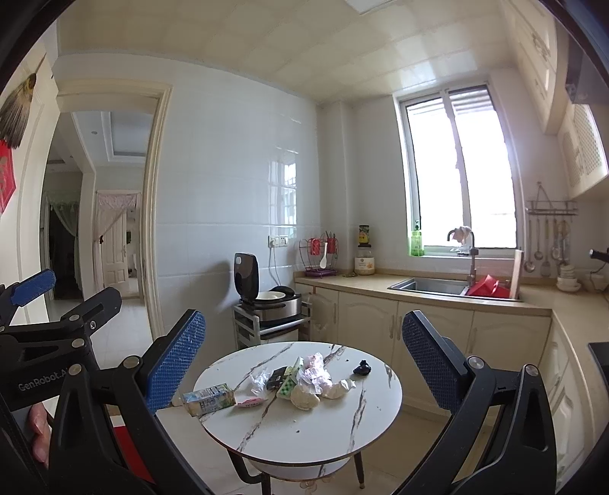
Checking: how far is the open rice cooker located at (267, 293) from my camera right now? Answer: 1.45 metres
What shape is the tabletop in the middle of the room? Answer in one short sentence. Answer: The tabletop is round.
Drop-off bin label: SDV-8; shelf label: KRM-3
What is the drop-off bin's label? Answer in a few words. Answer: It is SDV-8
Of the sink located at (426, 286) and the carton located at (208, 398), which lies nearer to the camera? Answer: the carton
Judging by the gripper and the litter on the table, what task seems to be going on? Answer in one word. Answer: Cleaning
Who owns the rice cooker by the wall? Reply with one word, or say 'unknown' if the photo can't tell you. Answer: Unknown
